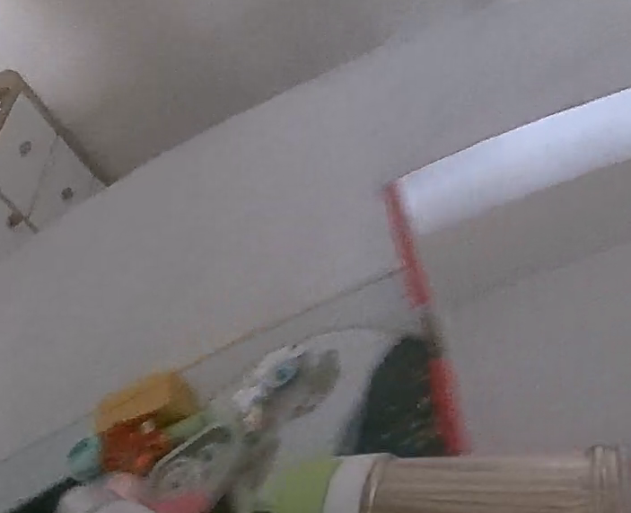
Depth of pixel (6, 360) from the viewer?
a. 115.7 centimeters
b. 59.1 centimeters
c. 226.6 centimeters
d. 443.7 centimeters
b.
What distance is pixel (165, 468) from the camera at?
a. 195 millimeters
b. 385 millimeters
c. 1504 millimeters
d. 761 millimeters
b.
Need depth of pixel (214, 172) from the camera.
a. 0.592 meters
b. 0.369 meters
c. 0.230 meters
a.
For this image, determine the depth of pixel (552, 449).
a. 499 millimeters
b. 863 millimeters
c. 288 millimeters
c.
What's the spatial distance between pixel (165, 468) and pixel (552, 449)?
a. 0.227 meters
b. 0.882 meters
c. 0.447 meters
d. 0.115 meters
a.
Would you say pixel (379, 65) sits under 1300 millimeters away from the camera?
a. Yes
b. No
a.
